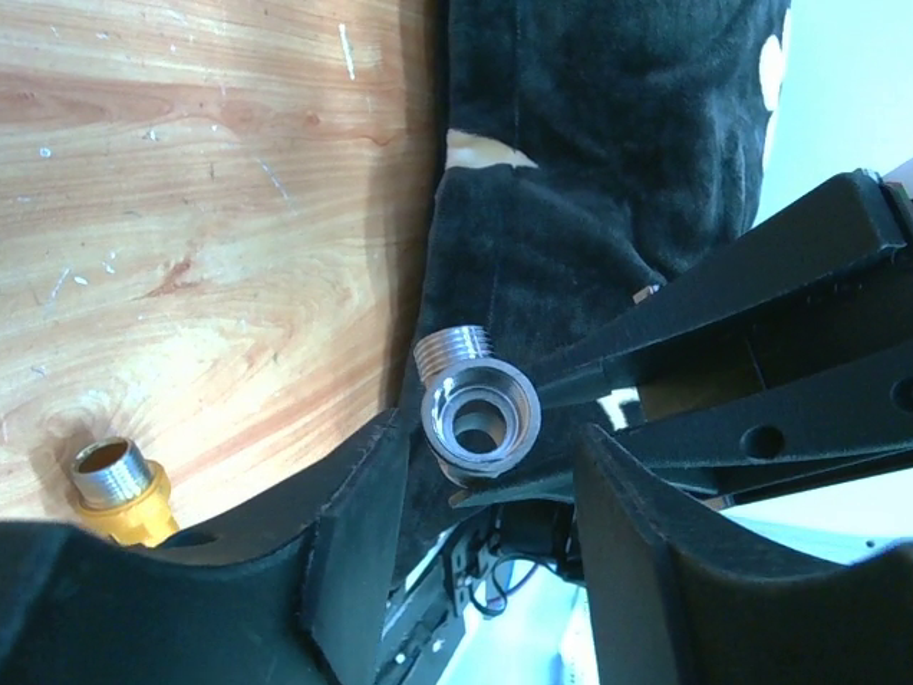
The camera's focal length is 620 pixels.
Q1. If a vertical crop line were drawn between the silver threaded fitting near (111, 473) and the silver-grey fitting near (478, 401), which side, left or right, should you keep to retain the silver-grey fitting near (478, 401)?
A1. right

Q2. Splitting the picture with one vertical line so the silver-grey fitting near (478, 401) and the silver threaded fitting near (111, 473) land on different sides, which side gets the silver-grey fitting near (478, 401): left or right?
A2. right

